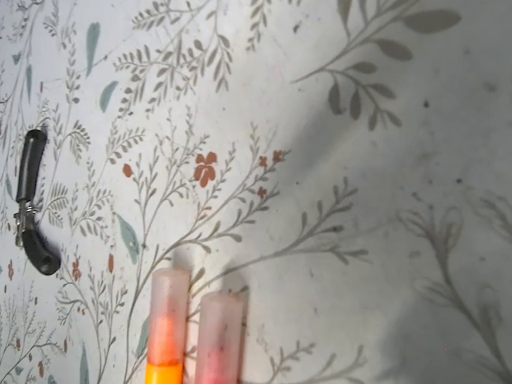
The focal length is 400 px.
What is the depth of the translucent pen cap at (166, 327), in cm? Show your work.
Actual span ≈ 3.7 cm
Edges: (164, 364), (171, 269)
Span in the image = √((171 - 164)² + (364 - 269)²) = 95 px
Distance = focal length · actual span / span in the image = 400 · 3.7 / 95 = 15.6 cm
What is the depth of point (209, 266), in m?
0.160
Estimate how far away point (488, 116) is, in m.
0.090
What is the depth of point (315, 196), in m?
0.124
